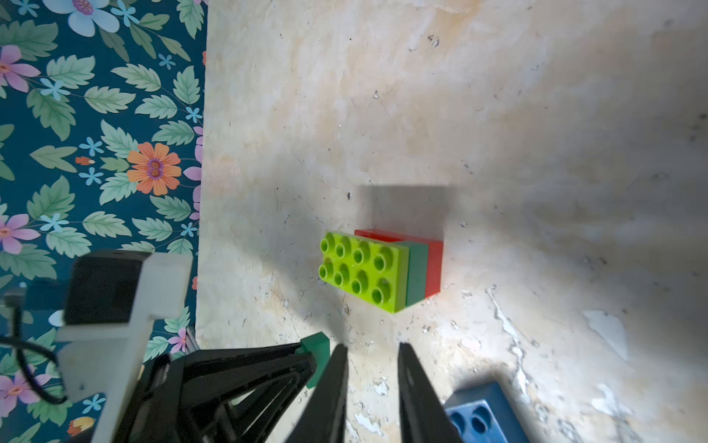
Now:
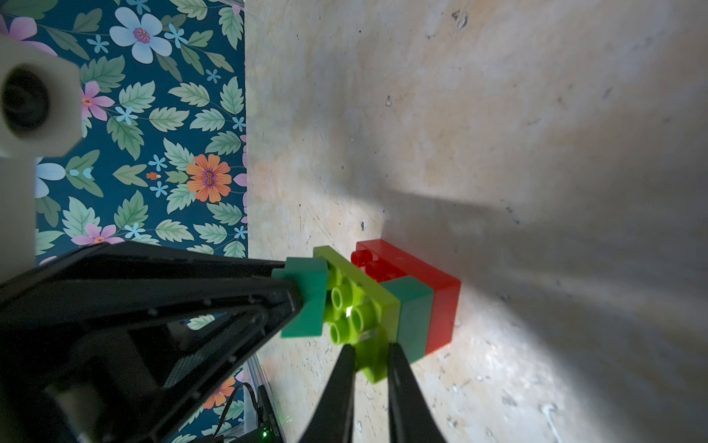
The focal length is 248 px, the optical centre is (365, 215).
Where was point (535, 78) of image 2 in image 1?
[482, 83]
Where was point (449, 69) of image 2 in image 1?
[425, 73]
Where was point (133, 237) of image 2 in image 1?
[51, 230]
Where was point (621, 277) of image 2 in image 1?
[529, 198]
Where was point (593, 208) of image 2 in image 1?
[514, 160]
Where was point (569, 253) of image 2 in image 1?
[501, 189]
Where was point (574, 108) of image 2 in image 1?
[503, 101]
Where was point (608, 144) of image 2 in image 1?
[521, 122]
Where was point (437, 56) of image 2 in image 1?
[417, 64]
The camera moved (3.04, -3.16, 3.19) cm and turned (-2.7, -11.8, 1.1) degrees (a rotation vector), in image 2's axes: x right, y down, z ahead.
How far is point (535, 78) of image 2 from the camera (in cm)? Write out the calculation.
Same point in image 1: (482, 83)
Lens distortion: small, but non-square pixels can throw off triangulation
Depth ~ 8.6 cm
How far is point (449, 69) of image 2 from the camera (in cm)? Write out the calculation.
Same point in image 1: (425, 73)
Lens distortion: small, but non-square pixels can throw off triangulation
Depth ~ 11.3 cm
